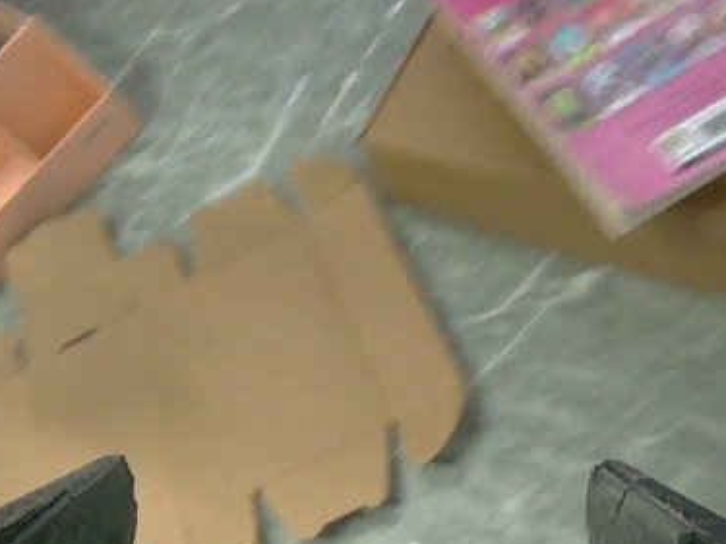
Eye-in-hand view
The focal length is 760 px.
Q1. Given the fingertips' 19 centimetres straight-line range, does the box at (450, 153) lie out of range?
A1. Yes.

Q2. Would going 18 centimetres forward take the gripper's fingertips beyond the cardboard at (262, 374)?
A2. No.

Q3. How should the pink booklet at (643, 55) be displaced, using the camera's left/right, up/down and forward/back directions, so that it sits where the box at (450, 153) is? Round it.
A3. 9 centimetres to the left, then 3 centimetres down, then 6 centimetres forward.

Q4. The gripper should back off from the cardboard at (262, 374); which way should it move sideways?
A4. Right.

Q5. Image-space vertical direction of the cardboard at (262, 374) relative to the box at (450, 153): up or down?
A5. Down.

